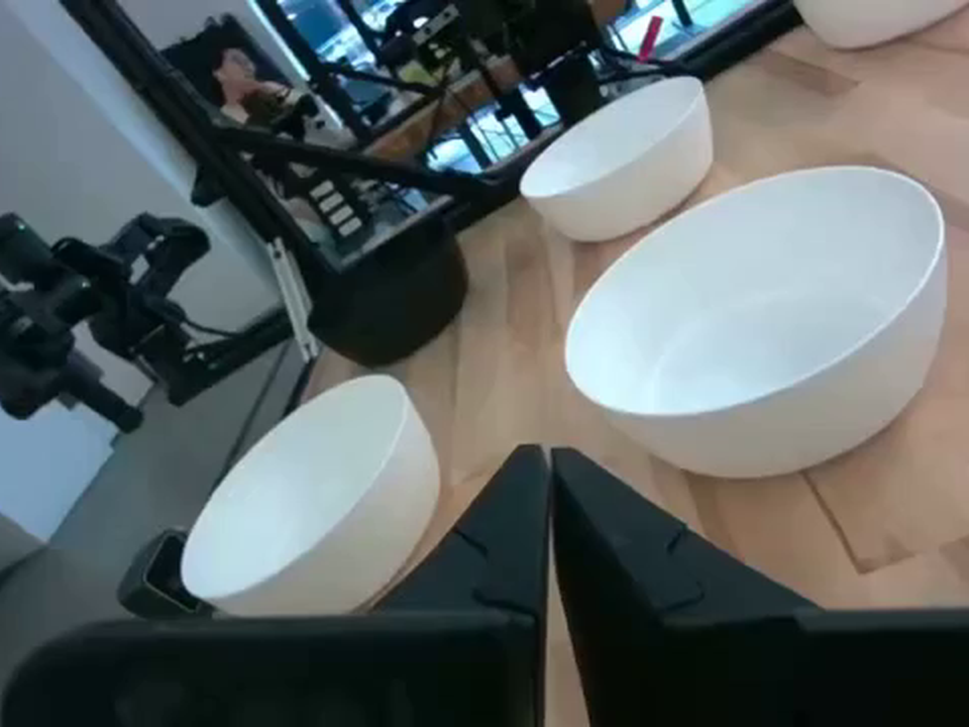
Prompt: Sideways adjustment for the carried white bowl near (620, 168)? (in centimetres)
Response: right 7.2 centimetres

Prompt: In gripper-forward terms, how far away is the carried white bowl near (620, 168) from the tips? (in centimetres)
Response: 37.1 centimetres

